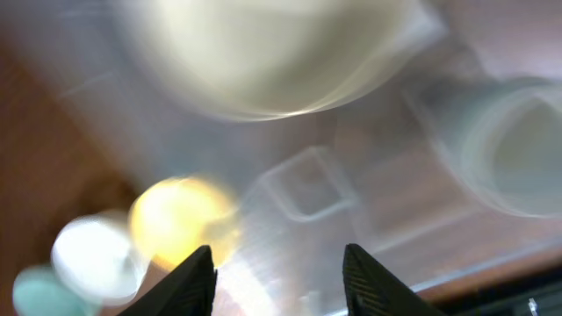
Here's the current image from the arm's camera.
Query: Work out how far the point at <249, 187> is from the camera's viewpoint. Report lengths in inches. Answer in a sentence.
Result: It's roughly 13.3 inches from the lens.
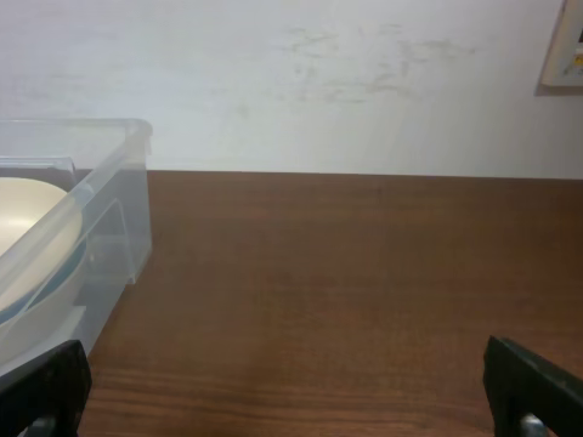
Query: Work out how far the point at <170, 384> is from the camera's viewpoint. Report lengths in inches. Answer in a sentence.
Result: It's roughly 11.2 inches from the lens.
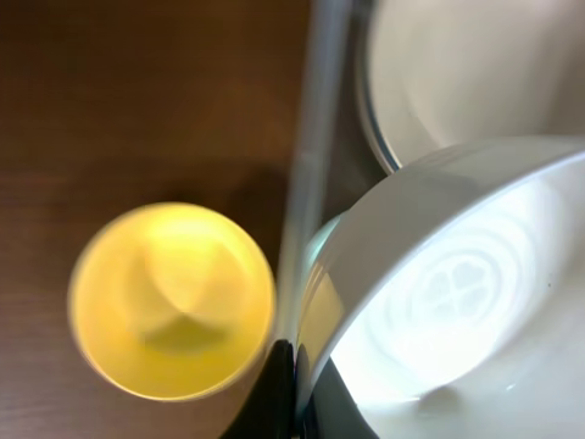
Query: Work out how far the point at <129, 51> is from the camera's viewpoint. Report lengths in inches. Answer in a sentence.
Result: It's roughly 11.3 inches from the lens.
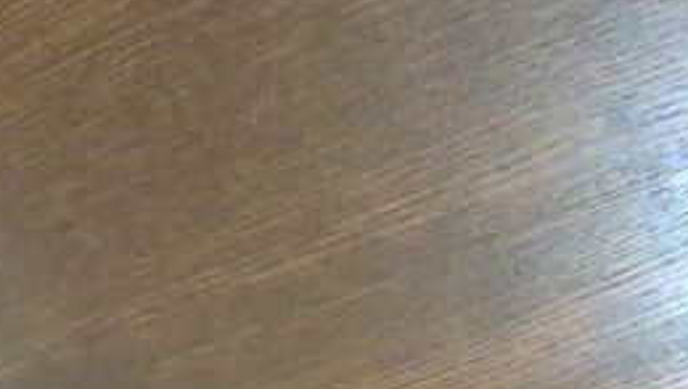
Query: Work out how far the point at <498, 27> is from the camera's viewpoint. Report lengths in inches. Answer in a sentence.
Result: It's roughly 9.1 inches from the lens.
